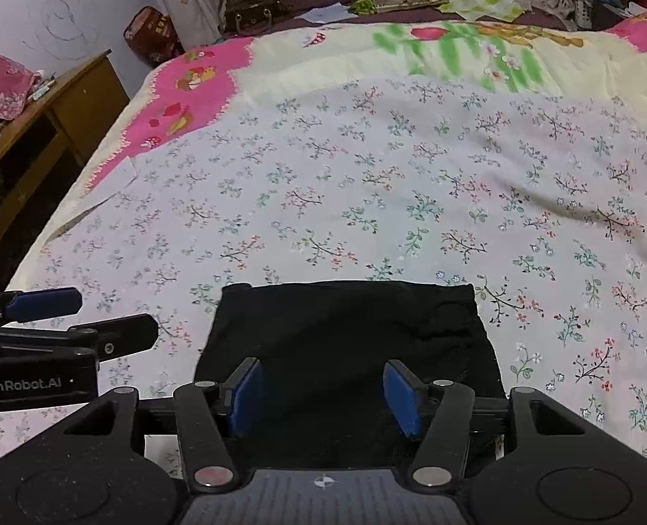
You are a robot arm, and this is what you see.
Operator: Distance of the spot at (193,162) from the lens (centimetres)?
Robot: 60.8
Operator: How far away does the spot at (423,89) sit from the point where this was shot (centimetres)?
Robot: 54.2
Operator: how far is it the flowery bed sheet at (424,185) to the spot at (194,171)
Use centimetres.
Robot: 37.8
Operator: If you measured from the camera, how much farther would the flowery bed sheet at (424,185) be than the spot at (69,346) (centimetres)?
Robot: 35.2
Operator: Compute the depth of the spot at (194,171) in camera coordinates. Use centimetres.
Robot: 59.4
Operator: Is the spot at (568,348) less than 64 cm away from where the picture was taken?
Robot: Yep.
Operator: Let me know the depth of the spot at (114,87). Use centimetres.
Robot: 112.6
